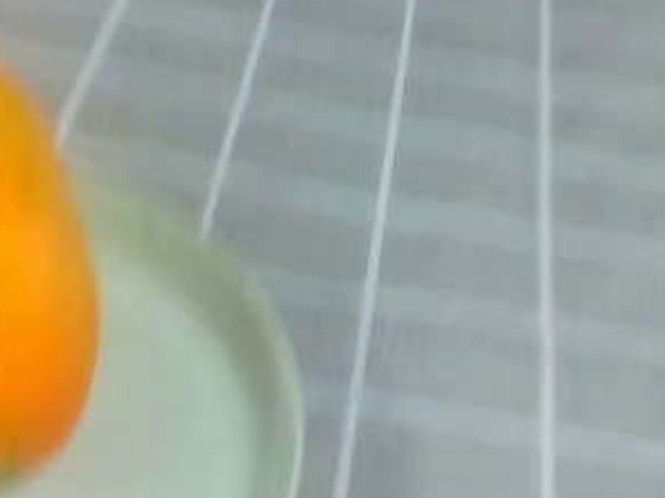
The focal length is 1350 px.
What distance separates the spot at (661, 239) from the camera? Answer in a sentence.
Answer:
It's roughly 416 millimetres from the lens.
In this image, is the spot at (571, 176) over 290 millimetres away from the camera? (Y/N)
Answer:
Y
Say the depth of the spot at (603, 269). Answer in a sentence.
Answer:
I'd say 402 millimetres.
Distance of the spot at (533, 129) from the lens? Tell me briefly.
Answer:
Close to 449 millimetres.
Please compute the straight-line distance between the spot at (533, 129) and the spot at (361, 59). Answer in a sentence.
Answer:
It comes to 63 millimetres.
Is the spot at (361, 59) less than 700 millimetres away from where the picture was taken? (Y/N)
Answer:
Y
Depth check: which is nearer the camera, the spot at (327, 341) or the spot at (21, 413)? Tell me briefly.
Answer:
The spot at (21, 413), by the look of it.
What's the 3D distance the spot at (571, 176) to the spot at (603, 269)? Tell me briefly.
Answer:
Just about 42 millimetres.
